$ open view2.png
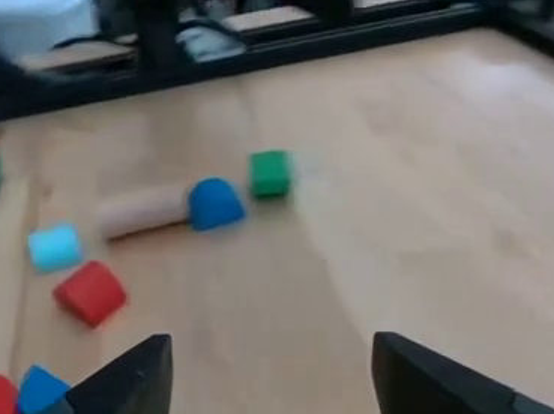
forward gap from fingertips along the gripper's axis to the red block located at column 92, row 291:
0.166 m
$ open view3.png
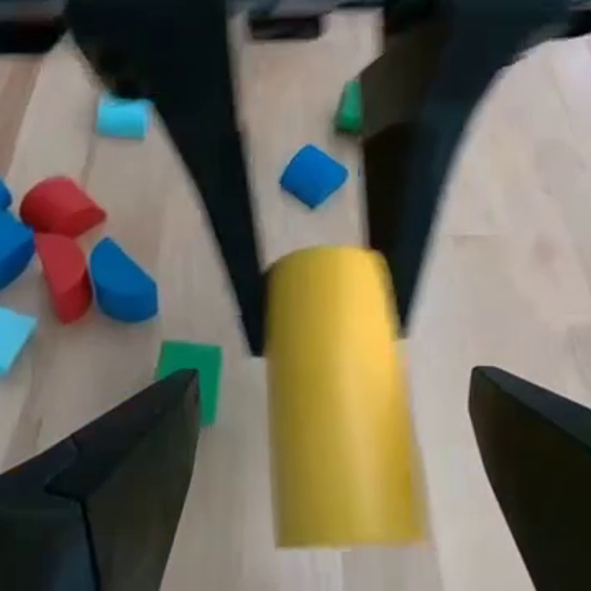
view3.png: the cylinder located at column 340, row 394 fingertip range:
0.006 m
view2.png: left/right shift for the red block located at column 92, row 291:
left: 0.087 m
